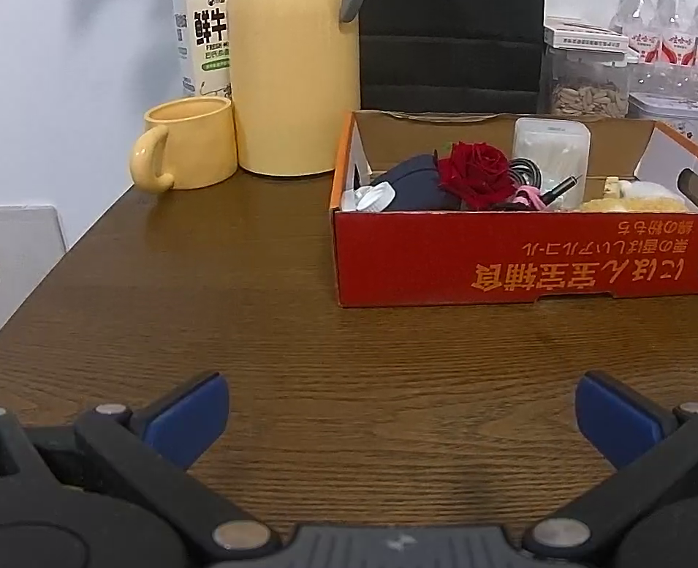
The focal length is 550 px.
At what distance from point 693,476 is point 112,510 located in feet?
0.284

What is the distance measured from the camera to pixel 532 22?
22.37 inches

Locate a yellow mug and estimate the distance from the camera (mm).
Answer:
(184,144), 518 mm

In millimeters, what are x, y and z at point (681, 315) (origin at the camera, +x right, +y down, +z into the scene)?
(228, 26, 328)

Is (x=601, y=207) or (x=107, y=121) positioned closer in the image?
(x=601, y=207)

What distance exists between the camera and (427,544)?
0.198 ft

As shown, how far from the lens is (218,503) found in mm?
71

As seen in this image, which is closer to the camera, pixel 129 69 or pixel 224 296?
pixel 224 296

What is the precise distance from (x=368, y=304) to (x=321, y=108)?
253 millimetres

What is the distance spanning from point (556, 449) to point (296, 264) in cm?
23.6

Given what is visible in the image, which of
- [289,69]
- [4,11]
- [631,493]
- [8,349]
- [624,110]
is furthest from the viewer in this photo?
[4,11]

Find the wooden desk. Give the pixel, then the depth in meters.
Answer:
[261, 323], 0.353 meters

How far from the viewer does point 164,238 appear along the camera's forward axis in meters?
0.461

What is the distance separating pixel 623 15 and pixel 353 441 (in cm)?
69.3

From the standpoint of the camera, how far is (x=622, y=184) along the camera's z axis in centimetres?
41.2

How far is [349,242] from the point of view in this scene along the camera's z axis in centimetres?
32.9

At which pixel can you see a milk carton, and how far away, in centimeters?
(202, 27), 55.5 centimeters

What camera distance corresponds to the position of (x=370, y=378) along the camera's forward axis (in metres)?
0.304

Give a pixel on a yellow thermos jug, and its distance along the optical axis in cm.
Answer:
[294, 45], 48.6 cm

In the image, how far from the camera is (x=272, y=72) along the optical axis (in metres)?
0.500

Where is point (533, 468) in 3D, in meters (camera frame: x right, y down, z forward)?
(0.087, 0.090, 0.241)
